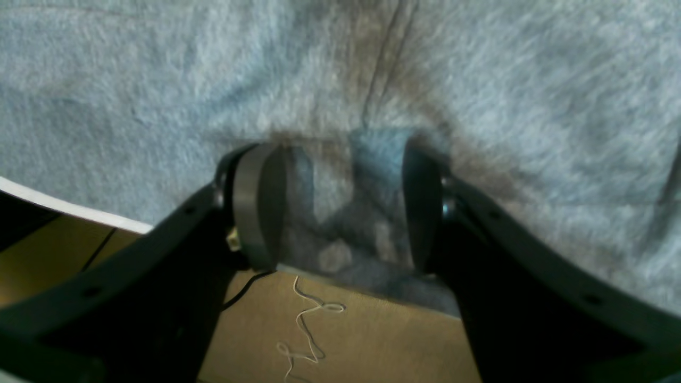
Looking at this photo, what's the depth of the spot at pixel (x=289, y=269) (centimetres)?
The depth is 15.8 centimetres.
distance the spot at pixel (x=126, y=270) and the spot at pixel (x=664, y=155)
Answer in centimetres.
About 16.6 centimetres apart.
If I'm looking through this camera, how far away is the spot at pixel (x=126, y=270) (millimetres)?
Depth: 60 millimetres.
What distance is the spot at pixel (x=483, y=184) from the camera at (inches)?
Close to 4.6 inches.
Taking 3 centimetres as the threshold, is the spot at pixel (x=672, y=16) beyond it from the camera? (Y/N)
Y
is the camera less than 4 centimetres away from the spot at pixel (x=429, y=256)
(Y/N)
N
